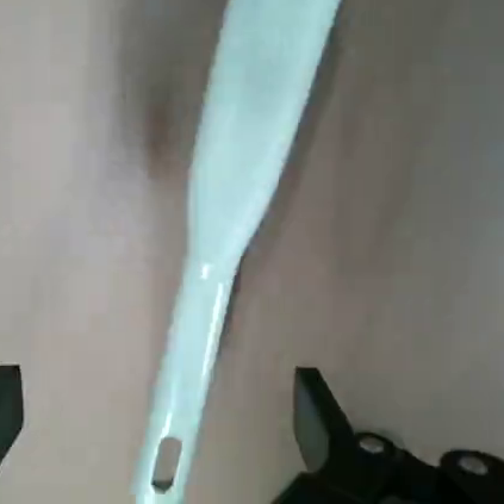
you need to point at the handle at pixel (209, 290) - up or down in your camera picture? Up.
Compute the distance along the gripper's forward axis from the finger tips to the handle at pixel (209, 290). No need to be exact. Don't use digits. Two inches.
